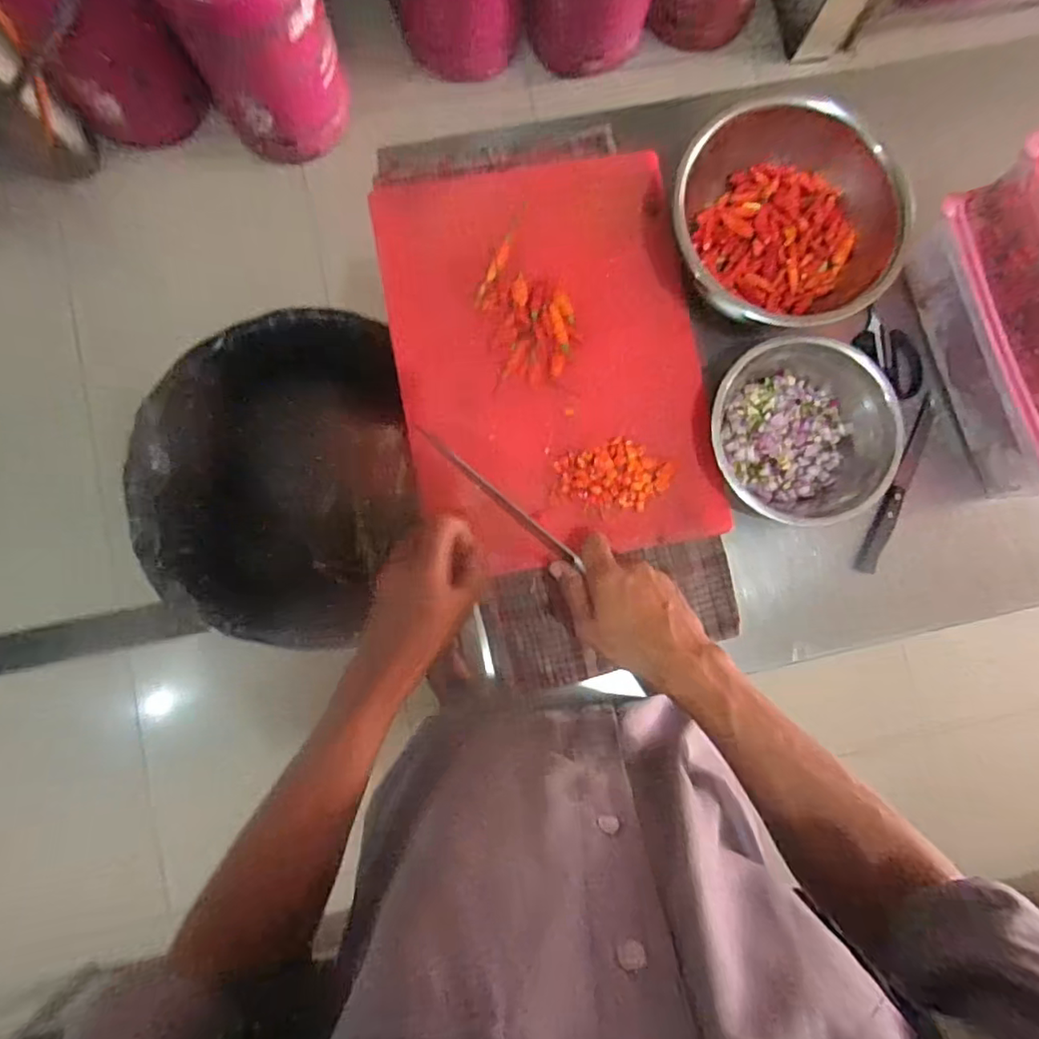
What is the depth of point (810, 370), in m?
0.520
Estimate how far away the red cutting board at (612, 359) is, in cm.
57.0
